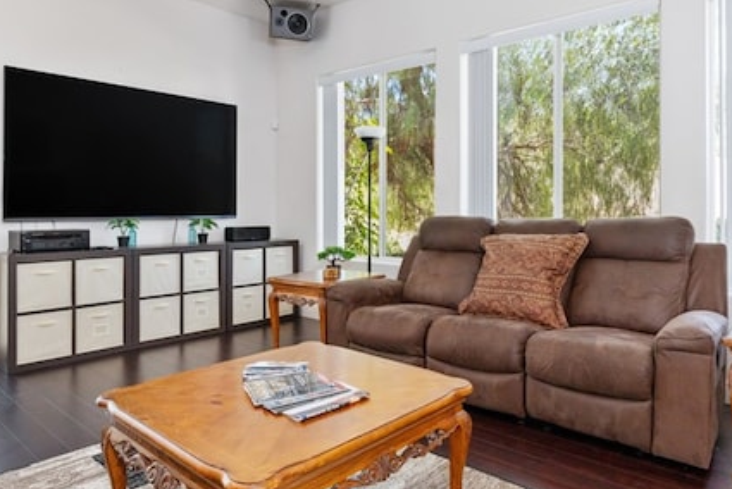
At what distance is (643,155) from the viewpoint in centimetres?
326

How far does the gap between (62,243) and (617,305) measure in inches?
144

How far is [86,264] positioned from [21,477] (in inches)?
80.2

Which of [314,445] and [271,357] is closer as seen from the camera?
[314,445]

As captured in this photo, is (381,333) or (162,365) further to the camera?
(162,365)

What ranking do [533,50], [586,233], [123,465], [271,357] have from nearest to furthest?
[123,465], [271,357], [586,233], [533,50]

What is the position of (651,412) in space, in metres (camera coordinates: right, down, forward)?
(1.17, 0.68, 2.22)

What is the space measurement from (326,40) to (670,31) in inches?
123

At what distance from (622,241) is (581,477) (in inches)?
50.1

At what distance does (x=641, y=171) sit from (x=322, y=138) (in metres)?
3.01

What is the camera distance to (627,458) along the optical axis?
7.58 ft

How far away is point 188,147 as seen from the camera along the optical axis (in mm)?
5018

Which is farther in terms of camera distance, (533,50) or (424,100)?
(424,100)

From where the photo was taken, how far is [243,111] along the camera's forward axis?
5.46 meters

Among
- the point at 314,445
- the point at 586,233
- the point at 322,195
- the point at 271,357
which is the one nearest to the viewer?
the point at 314,445

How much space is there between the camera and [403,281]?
3732 millimetres

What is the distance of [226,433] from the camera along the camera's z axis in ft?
5.25

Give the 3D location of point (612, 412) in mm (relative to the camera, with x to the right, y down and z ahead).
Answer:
(1042, 705, 2321)

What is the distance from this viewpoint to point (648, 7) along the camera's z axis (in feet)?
10.2

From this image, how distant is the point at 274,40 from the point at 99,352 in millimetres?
3289

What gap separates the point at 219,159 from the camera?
526cm

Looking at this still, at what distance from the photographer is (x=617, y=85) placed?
3.39 m

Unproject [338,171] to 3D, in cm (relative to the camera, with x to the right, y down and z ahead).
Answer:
(-25, -71, 532)
